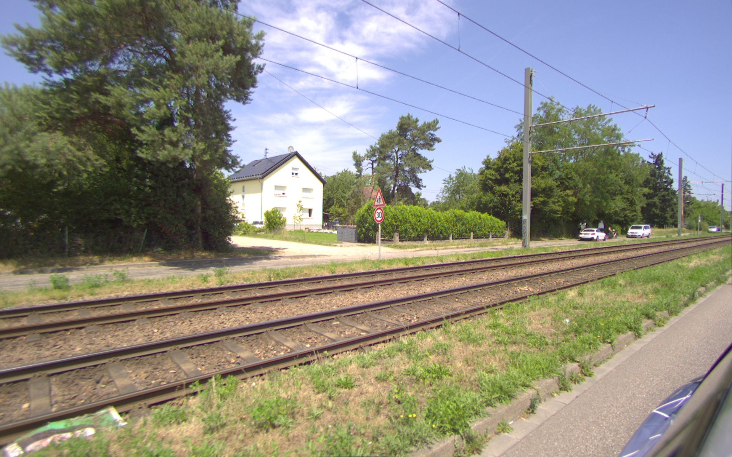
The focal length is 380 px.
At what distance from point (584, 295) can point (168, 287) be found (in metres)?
9.50

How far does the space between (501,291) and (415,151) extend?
151 feet

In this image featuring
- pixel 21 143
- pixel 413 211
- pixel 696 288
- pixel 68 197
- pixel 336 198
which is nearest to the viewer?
pixel 696 288

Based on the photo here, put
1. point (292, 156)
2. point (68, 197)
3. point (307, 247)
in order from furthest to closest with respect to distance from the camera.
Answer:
point (292, 156) → point (307, 247) → point (68, 197)

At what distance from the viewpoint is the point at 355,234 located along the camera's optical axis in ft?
96.3

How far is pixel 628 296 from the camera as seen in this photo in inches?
288

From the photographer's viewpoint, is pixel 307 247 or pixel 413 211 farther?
pixel 413 211

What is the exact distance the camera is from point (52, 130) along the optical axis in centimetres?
1321

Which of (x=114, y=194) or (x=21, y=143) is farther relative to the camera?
(x=114, y=194)

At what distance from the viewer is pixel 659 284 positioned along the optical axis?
851 cm

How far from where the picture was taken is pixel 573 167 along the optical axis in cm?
4083

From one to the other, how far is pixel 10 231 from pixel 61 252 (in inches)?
68.0

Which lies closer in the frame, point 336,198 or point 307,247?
point 307,247

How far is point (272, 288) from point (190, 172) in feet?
32.6

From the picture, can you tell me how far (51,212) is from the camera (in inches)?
576

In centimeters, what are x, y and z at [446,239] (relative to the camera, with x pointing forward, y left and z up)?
(3060, -692, -122)

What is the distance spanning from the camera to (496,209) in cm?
3789

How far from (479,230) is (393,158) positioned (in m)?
27.4

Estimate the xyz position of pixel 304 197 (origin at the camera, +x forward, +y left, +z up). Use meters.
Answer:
(54.88, 8.30, 3.78)

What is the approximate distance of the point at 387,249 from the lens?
24.8m

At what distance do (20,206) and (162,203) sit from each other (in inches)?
182

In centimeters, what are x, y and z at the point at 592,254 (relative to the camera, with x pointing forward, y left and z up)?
(2120, -1296, -165)

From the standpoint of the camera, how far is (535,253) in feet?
65.9
